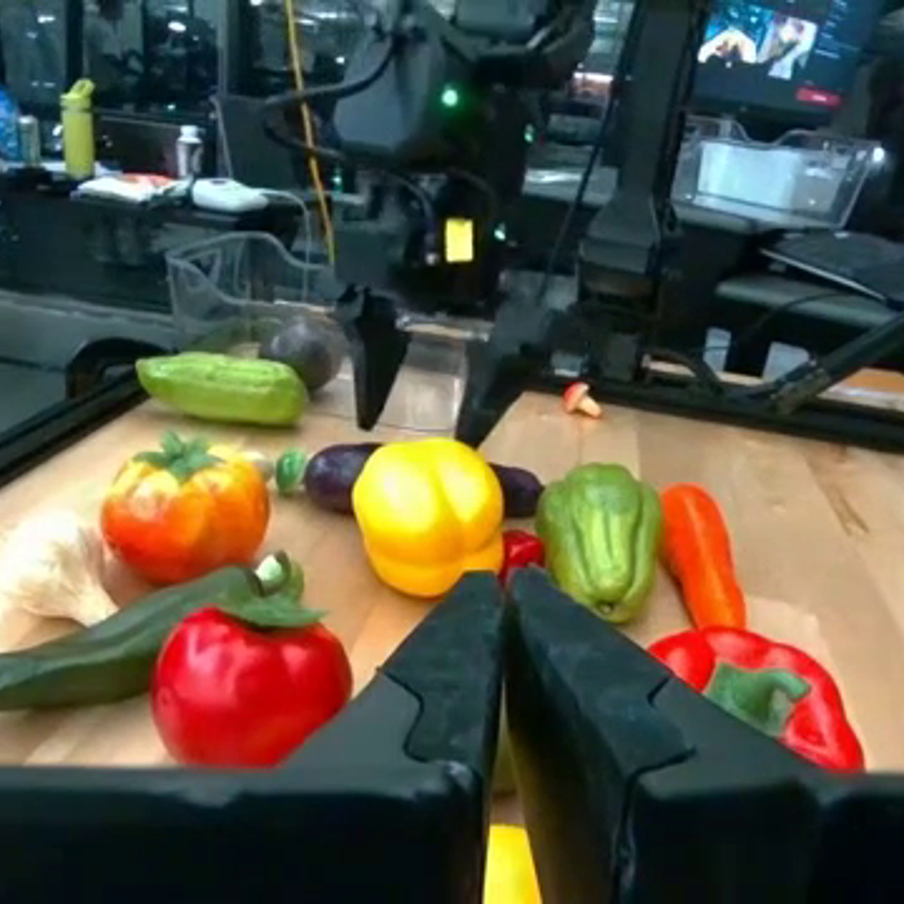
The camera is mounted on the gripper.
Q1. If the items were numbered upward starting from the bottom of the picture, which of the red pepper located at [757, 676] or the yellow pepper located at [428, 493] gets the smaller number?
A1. The red pepper

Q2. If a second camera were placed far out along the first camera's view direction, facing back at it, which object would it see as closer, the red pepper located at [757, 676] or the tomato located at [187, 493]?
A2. The tomato

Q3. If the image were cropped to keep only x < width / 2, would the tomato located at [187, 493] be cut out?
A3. No

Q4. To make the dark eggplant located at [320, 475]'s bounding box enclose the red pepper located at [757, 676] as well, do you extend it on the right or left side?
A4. Right

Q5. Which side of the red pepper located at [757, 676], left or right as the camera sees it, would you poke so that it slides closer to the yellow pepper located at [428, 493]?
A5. Right

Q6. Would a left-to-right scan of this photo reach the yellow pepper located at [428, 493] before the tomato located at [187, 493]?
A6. No

